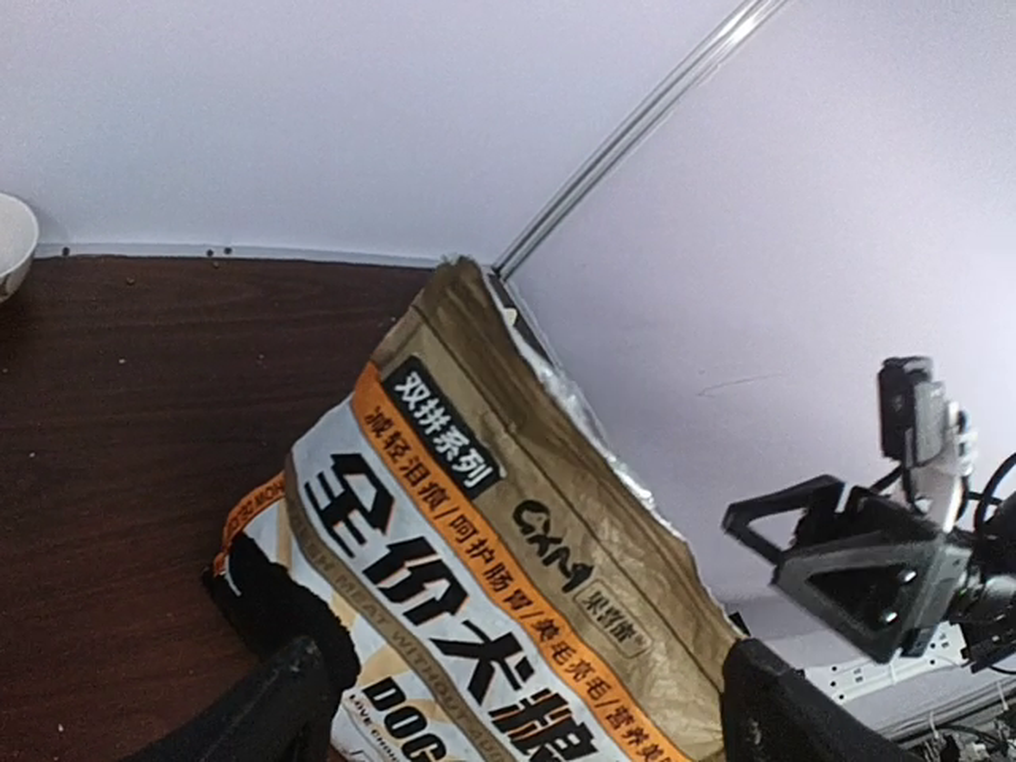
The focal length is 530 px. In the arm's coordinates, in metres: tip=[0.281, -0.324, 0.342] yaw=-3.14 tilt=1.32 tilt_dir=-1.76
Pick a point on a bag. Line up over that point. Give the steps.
Bag: pixel (499, 599)
Where the gripper would land: (232, 756)
Gap right in the picture ≈ 0.051 m
Gap up in the picture ≈ 0.065 m
Picture right, in the arm's axes = (cos(yaw), sin(yaw)) = (cos(-3.14), sin(-3.14)) = (-1.000, -0.002)
Picture up, in the arm's axes = (-sin(yaw), cos(yaw)) = (0.002, -1.000)
Move = gap right × picture right + gap up × picture up = 0.051 × (-1.000, -0.002) + 0.065 × (0.002, -1.000) = (-0.051, -0.065) m
Goal = tip + move = (0.281, -0.324) + (-0.051, -0.065) = (0.230, -0.389) m
Distance to move = √((-0.051)² + (-0.065)²) = 0.083 m
Lined up to begin with (within 0.02 m)? 0.083 ≥ 0.02, so no
